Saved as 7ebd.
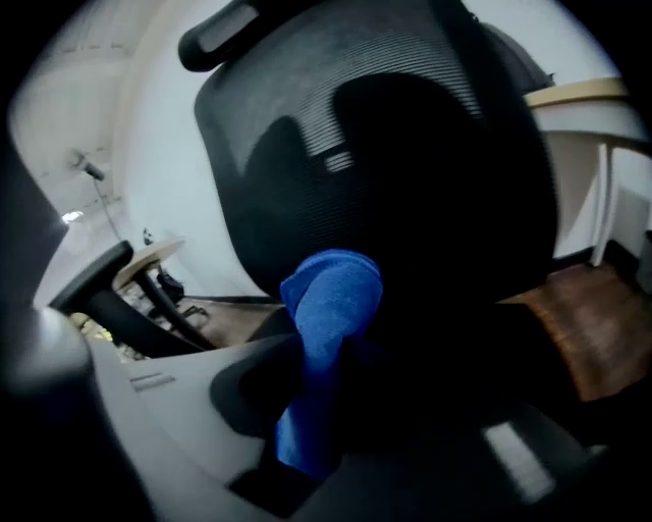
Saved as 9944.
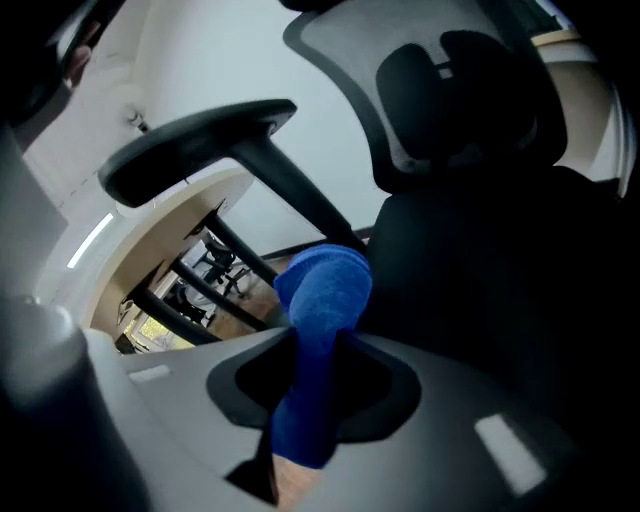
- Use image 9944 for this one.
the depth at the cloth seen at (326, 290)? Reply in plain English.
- The z-distance from the camera to the cloth seen at (326, 290) is 9.8 centimetres.
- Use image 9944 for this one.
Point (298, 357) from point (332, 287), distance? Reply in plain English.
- Point (332, 287) lies at a distance from point (298, 357) of about 5.1 centimetres.
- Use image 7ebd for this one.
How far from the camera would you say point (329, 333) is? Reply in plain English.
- The distance between the camera and point (329, 333) comes out to 9.4 centimetres.
